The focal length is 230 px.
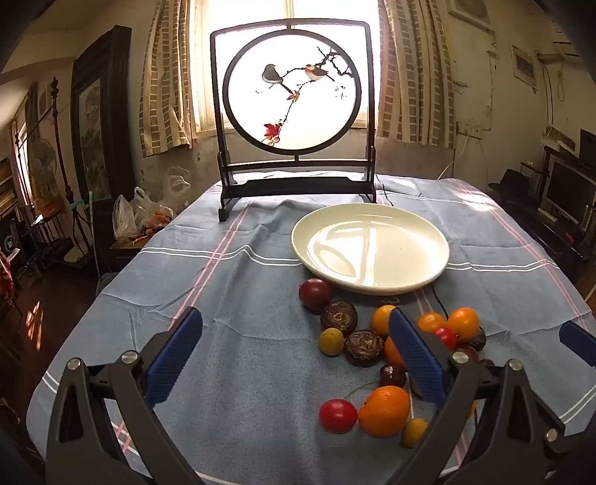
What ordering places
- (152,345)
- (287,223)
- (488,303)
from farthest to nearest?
(287,223) → (488,303) → (152,345)

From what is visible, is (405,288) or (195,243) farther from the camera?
(195,243)

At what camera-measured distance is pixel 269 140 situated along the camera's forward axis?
0.465 m

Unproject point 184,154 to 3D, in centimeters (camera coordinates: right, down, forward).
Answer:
(-67.3, -55.3, 120.3)

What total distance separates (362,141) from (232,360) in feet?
3.819

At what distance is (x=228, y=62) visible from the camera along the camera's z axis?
37.0 cm

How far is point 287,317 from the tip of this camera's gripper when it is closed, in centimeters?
13.8

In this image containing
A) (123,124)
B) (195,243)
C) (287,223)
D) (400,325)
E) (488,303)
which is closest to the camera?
(400,325)

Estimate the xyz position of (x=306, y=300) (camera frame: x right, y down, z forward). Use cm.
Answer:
(1.3, 6.2, 25.6)

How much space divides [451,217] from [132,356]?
0.598 meters

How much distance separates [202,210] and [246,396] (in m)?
0.452

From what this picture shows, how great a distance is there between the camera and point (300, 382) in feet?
0.611

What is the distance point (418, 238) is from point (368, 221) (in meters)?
0.105

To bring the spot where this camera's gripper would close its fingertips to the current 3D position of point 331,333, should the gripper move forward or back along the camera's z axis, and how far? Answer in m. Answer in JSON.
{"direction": "forward", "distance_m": 0.081}

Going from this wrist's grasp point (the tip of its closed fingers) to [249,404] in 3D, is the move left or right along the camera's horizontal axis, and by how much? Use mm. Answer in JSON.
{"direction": "left", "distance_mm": 40}

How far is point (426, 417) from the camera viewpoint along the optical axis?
13.7 cm

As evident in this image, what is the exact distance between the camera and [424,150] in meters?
1.019

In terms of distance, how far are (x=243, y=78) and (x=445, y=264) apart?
0.506 meters

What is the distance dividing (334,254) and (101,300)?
1.279 feet

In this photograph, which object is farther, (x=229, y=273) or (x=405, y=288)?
(x=229, y=273)

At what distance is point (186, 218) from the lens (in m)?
0.486

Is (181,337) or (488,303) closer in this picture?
(181,337)

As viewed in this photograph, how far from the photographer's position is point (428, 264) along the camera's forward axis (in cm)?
30.4

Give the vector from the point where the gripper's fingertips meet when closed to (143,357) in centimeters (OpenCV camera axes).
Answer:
(-5.6, 0.7, -6.6)

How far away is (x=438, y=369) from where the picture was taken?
2.37 inches

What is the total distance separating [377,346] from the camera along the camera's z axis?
197mm

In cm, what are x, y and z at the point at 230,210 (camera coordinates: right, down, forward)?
(-15.2, -8.3, 52.0)
